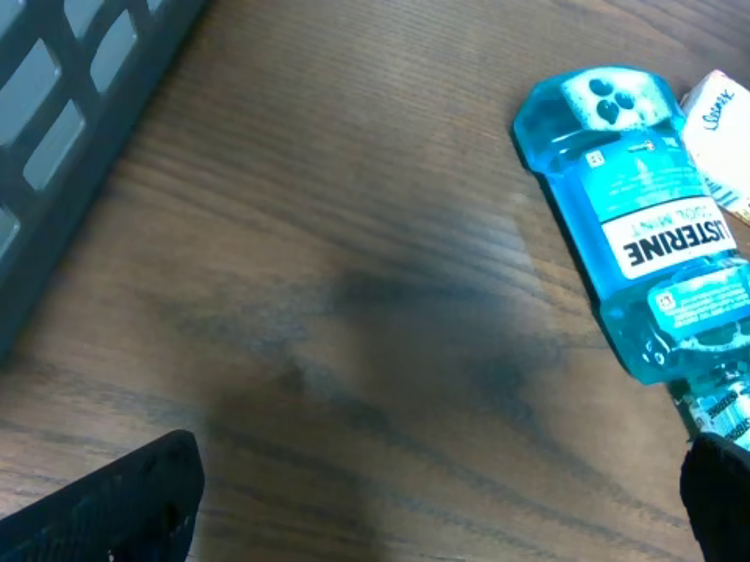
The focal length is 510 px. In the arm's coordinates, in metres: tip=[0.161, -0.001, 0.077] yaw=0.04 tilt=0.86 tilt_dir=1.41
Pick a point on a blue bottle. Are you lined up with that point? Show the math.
Blue bottle: pixel (657, 234)
Where the gripper would land if lowered vertically: (375, 472)
Error right in the picture ≈ 0.102 m
Error up in the picture ≈ 0.088 m
Picture right, in the arm's axes = (cos(yaw), sin(yaw)) = (cos(0.04), sin(0.04)) = (0.999, 0.040)
Picture up, in the arm's axes = (-sin(yaw), cos(yaw)) = (-0.040, 0.999)
Move = error right × picture right + error up × picture up = 0.102 × (0.999, 0.040) + 0.088 × (-0.040, 0.999) = (0.098, 0.092) m
Target = tip + move = (0.161, -0.001) + (0.098, 0.092) = (0.259, 0.091) m
Length of the move = √(0.098² + 0.092²) = 0.134 m
Lined up (within 0.02 m)? 0.134 ≥ 0.02, so no
